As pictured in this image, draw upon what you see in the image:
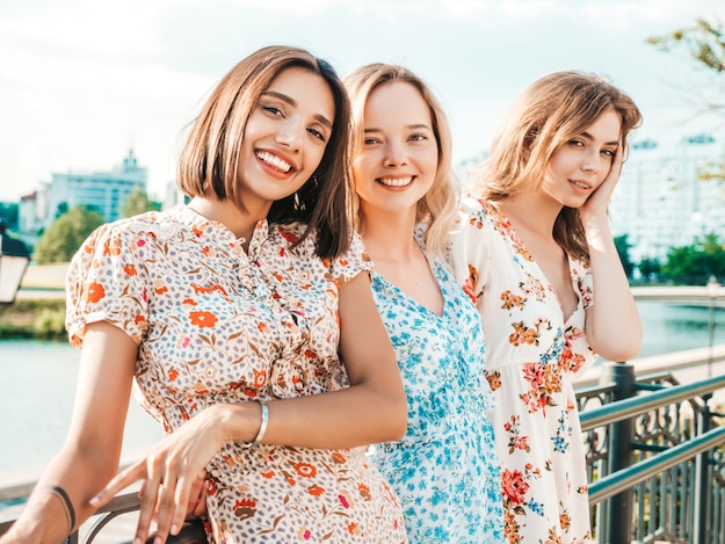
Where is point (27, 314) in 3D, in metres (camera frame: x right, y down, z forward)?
(-17.36, 2.22, 41.36)

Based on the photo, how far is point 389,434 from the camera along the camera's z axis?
156cm

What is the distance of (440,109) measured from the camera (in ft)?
7.34

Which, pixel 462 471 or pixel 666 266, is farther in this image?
pixel 666 266

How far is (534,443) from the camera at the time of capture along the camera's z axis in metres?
2.26

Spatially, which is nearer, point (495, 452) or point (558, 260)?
point (495, 452)

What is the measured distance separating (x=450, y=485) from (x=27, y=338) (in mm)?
44206

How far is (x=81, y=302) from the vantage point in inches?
53.4

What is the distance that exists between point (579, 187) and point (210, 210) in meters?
1.42

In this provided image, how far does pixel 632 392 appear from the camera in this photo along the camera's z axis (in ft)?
11.2

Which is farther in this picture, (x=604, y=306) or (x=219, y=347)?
(x=604, y=306)

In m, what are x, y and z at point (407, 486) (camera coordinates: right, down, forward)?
(0.11, 0.51, 1.89)

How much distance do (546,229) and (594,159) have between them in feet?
0.93

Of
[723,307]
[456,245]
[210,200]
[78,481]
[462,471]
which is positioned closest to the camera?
[78,481]

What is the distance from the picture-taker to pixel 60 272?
43301mm

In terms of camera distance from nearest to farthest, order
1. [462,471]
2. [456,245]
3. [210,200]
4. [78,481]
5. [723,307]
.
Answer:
[78,481], [210,200], [462,471], [456,245], [723,307]

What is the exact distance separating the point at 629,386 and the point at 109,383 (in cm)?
261

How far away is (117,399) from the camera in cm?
129

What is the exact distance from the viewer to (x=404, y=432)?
1607 millimetres

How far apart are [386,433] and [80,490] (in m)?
0.59

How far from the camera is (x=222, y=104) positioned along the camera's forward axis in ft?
5.30

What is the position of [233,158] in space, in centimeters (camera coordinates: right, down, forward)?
(-26, -23, 159)

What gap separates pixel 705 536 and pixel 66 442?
3553 millimetres
